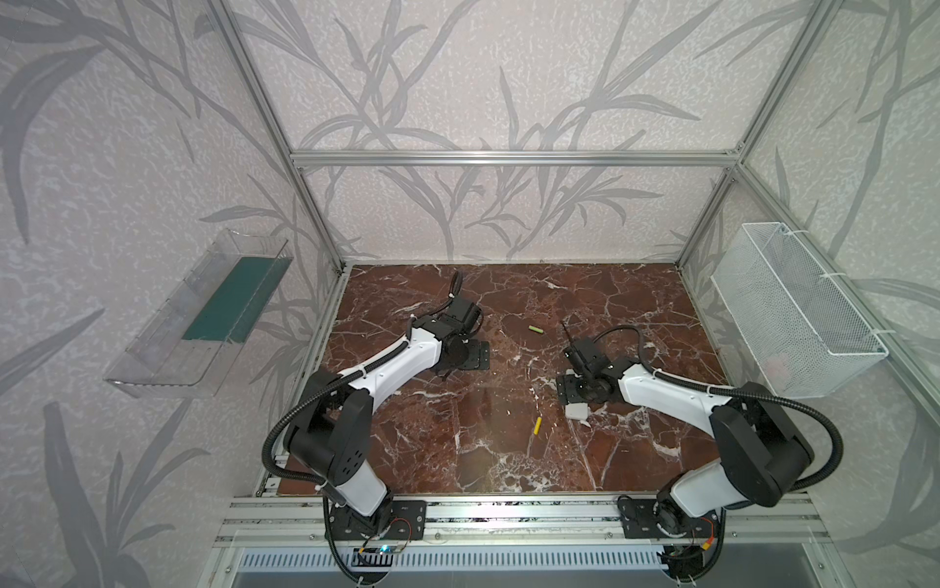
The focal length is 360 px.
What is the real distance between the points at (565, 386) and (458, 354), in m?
0.27
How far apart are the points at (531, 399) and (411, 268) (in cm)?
60.3
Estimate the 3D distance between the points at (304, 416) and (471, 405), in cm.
51.5
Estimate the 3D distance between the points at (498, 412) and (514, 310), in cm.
33.5
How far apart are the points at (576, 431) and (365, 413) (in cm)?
59.4
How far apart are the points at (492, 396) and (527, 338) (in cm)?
20.5
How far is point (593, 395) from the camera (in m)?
0.75
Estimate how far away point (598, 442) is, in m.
0.87
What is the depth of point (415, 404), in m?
0.93
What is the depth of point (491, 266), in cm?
124.3
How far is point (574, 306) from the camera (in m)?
1.14
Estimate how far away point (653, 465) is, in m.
0.84
